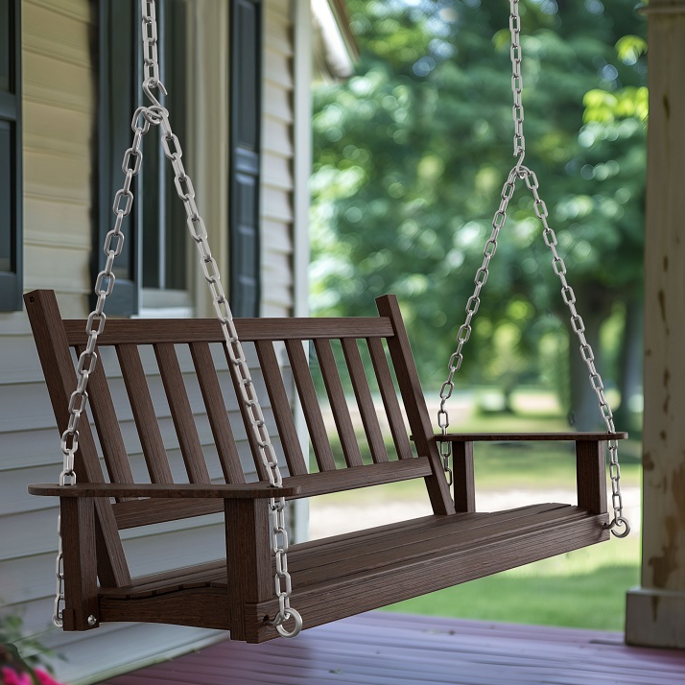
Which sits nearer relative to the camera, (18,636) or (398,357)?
(18,636)

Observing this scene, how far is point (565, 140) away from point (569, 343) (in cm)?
246

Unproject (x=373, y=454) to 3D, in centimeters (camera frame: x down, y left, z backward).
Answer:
(30, -8, -379)

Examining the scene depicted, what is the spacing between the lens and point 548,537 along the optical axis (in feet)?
11.0

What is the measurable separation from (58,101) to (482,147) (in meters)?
10.1

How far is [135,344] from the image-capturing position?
3.15 metres

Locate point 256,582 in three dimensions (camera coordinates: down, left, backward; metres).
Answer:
(0.43, 0.15, -2.50)

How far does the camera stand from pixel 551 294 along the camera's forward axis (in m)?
14.0

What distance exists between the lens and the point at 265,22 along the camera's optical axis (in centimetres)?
528

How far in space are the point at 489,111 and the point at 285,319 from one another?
10517mm

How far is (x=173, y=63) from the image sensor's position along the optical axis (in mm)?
4872

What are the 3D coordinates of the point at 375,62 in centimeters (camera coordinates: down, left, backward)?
(-288, -34, -1449)

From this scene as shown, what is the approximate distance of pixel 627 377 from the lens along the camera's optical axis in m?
14.8

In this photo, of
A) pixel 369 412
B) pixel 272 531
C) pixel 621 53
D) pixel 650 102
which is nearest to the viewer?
pixel 272 531

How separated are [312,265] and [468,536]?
448 inches

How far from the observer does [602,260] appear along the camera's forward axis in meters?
13.3

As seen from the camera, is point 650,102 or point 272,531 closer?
point 272,531

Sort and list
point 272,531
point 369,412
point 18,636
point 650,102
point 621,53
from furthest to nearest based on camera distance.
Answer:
1. point 621,53
2. point 650,102
3. point 369,412
4. point 272,531
5. point 18,636

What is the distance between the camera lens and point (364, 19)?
1547cm

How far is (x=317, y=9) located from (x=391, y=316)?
3.32 meters

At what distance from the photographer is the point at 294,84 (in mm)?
5528

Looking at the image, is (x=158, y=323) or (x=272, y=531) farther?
(x=158, y=323)

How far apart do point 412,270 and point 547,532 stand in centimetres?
1079
